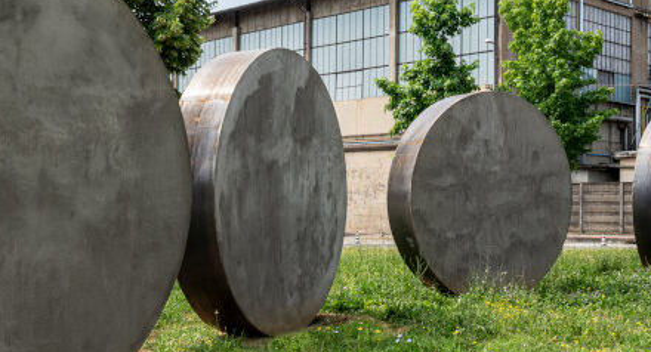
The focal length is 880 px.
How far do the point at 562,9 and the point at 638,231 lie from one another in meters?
18.6

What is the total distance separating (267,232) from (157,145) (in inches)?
106

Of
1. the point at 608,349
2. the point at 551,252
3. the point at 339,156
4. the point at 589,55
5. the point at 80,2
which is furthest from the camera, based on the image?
the point at 589,55

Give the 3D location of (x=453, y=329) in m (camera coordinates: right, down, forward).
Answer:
(1.27, 1.51, 8.91)

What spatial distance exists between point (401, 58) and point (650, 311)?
99.3 feet

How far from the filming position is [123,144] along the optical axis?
5.77m

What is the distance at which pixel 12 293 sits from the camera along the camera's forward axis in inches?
208

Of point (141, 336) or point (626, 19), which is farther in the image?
point (626, 19)

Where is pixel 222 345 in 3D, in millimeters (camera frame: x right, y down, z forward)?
(-943, 1539, 8134)

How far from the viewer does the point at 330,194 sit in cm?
968

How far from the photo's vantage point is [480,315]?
30.7 feet

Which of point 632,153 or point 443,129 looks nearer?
point 443,129

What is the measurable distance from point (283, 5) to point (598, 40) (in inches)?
755

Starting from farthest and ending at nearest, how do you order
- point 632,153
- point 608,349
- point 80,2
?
point 632,153
point 608,349
point 80,2

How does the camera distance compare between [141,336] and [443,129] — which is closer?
[141,336]

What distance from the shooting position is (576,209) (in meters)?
28.4

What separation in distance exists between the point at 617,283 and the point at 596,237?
53.4 feet

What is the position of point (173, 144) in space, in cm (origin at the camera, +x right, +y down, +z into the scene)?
(-106, -22, 610)

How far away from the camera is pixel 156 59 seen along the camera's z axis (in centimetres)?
601

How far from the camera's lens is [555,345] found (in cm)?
814

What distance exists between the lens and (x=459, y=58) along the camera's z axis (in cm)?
3658

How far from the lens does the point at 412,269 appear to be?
11345 mm

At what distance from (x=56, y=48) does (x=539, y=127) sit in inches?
347
